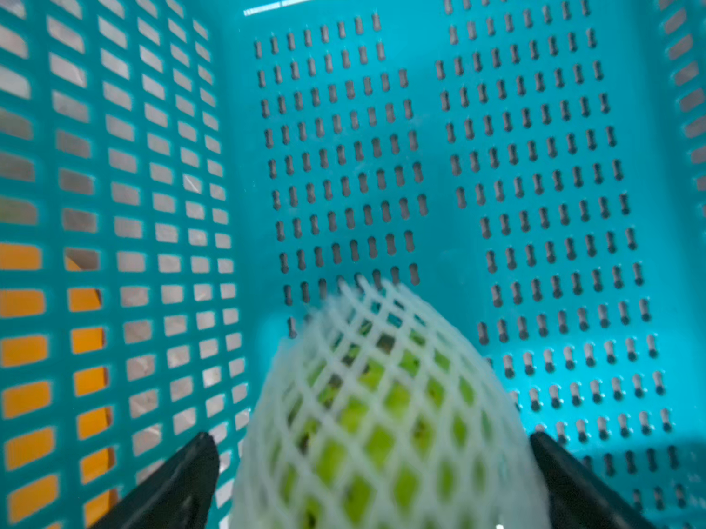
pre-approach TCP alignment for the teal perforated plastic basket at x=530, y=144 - right 8.0 cm, up 7.1 cm
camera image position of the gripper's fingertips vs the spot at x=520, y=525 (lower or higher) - higher
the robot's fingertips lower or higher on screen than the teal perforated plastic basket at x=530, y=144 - lower
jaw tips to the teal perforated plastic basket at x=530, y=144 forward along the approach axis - 9.9 cm
